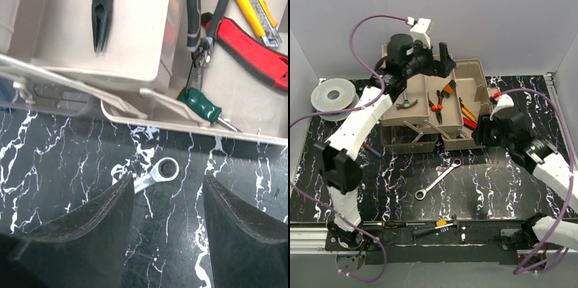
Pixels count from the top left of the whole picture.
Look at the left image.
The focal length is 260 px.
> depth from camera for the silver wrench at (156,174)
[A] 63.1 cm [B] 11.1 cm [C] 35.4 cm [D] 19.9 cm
C
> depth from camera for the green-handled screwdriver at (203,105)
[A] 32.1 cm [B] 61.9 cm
A
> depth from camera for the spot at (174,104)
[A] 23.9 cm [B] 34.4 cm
A
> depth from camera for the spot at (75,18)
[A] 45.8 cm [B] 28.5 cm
B
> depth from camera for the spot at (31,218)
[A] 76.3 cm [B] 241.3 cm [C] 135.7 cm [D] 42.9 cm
D
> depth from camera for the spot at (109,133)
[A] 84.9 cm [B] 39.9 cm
B
